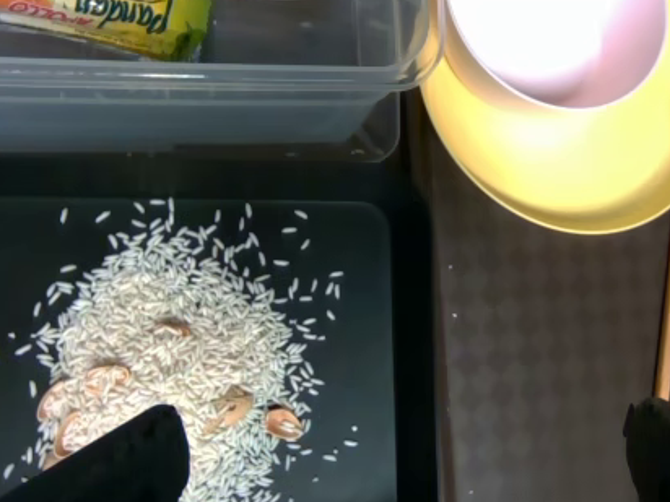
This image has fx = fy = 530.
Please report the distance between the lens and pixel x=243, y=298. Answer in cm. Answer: Roughly 25.8 cm.
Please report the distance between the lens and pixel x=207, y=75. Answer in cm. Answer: Roughly 16.7 cm.
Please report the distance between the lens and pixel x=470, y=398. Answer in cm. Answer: Roughly 26.6 cm.
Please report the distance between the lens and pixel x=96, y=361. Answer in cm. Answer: Roughly 24.5 cm.
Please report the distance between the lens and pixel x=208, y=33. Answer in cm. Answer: Roughly 26.1 cm.
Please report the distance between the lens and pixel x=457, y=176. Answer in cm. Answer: Roughly 27.5 cm.
